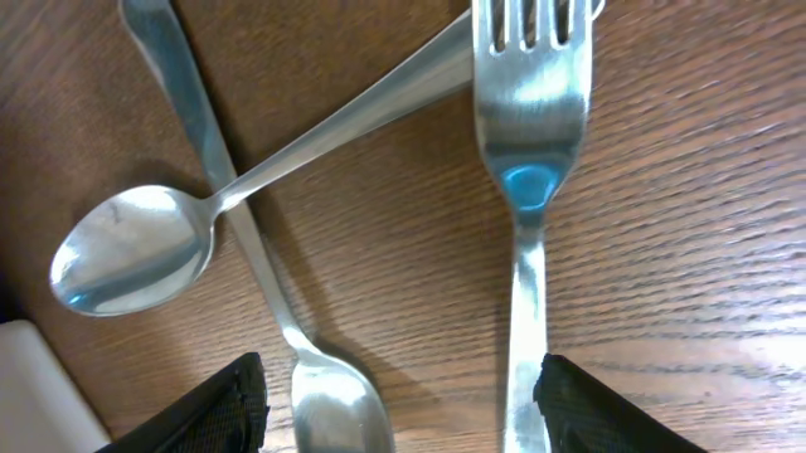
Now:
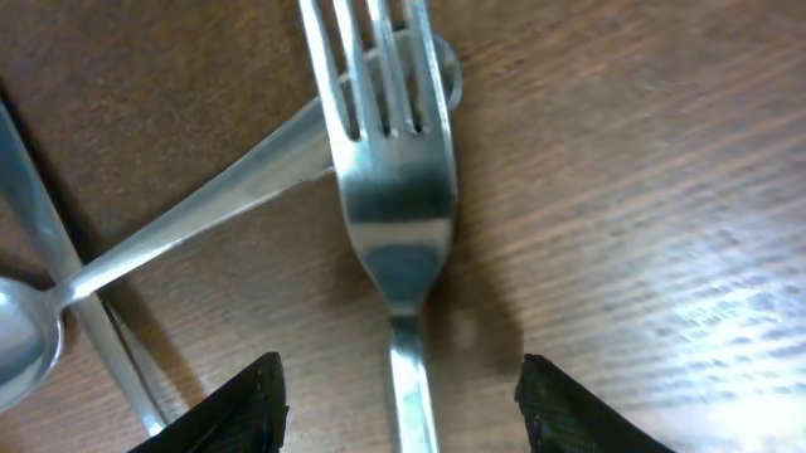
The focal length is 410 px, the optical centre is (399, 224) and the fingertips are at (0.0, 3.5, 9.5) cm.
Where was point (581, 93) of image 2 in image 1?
[735, 1]
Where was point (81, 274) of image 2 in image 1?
[235, 185]
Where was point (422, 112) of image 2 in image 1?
[567, 22]
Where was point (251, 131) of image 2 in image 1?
[394, 51]
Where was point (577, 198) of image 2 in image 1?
[719, 111]
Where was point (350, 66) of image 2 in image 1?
out of view
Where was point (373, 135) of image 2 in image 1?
[516, 47]
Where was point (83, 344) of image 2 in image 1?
[229, 250]
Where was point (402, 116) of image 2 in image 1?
[547, 26]
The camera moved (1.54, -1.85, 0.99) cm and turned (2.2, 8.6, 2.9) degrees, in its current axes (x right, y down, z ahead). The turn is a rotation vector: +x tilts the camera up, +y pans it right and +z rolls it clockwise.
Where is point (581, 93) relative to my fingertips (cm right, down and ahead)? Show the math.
Match in image 1: (735, 1)
Lens distortion: small
Without the rotation = (735, 1) rotated by (-2.2, -8.6, -2.9) degrees = (628, 28)
Parallax in y = 28 - 93 = -65 px
Pixels from centre = 28 - 224 = -196 px
Depth = (focal length * move down - pixels from centre * move ahead) / parallax = (410 * (-1.85) - (-196) * 0.99) / (-65) = (-758.5 - (-194.04)) / (-65) = -564.46 / (-65) = 8.7 cm
Right of the camera = (x - centre x) * depth / focal length = (581 - 399) * 8.7 / 410 = 3.9 cm
Down from the camera = (y - centre y) * depth / focal length = (93 - 224) * 8.7 / 410 = -2.8 cm
Offset = (right, down, depth) - fingertips = (3.9, -2.8, 8.7) - (0.0, 3.5, 9.5) = (3.9, -6.3, -0.8) cm
Between the fingers? no
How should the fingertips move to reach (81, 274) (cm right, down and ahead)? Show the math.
Match in image 1: (235, 185)
Lens distortion: small
Without the rotation = (235, 185) rotated by (-2.2, -8.6, -2.9) degrees = (157, 209)
Parallax in x = 157 - 81 = 76 px
Pixels from centre = 157 - 399 = -242 px
Depth = (focal length * move right - pixels from centre * move ahead) / parallax = (410 * 1.54 - (-242) * 0.99) / 76 = (631.4 - (-239.58)) / 76 = 870.98 / 76 = 11.5 cm
Right of the camera = (x - centre x) * depth / focal length = (81 - 399) * 11.5 / 410 = -8.9 cm
Down from the camera = (y - centre y) * depth / focal length = (274 - 224) * 11.5 / 410 = 1.4 cm
Offset = (right, down, depth) - fingertips = (-8.9, 1.4, 11.5) - (0.0, 3.5, 9.5) = (-8.9, -2.1, 2.0) cm
Between the fingers? no
